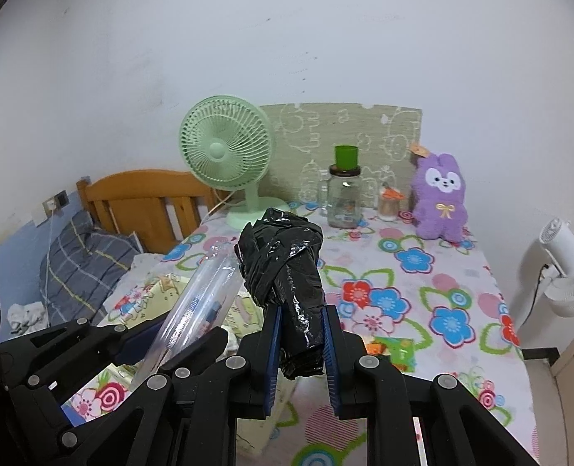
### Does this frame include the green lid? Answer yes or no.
Yes

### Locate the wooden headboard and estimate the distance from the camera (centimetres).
(145, 201), 91.0 centimeters

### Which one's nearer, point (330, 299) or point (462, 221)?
point (330, 299)

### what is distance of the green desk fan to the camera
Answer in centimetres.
48.9

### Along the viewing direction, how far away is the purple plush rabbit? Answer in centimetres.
49.7

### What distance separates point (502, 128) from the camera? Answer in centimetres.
44.9

